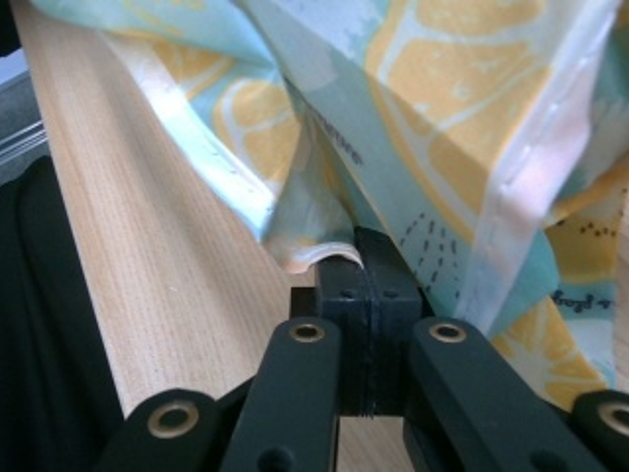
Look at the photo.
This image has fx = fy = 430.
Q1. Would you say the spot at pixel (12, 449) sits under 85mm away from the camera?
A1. no

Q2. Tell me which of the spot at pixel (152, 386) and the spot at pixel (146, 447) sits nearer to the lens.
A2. the spot at pixel (146, 447)

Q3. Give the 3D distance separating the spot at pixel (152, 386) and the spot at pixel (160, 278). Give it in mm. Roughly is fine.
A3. approx. 36mm

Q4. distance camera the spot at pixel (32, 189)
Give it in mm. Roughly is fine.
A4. approx. 278mm

